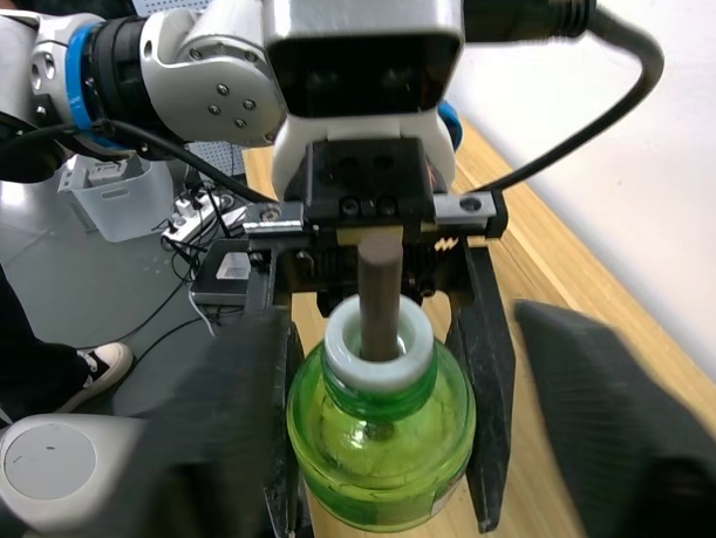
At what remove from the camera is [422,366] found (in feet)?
0.289

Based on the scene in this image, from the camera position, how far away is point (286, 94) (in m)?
0.115

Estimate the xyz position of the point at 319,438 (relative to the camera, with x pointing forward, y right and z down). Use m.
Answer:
(0.098, -0.008, 0.037)

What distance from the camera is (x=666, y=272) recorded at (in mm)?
353

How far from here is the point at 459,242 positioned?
0.137 m

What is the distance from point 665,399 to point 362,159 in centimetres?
9.4

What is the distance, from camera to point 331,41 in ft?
0.314

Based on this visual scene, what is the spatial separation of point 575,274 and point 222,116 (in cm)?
31.7

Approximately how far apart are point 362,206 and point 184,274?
1.305m

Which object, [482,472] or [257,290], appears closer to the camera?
[482,472]

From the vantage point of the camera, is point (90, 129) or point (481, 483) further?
point (90, 129)

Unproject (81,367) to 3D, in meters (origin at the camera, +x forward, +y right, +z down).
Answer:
(1.008, -0.609, 0.218)

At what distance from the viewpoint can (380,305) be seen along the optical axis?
81mm

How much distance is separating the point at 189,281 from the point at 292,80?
1285mm

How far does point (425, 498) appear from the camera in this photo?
3.87 inches

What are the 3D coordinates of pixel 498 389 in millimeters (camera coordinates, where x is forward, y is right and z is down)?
(109, 34, 29)

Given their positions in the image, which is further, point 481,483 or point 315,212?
point 315,212

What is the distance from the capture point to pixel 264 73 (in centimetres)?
20.2

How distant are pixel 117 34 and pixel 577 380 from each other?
0.241m

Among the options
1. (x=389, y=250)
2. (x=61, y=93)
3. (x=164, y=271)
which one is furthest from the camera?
(x=164, y=271)

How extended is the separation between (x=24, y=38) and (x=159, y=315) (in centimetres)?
109.2

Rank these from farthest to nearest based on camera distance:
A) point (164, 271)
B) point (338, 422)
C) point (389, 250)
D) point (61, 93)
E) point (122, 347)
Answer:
1. point (164, 271)
2. point (122, 347)
3. point (61, 93)
4. point (338, 422)
5. point (389, 250)

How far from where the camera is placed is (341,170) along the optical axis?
13.2cm
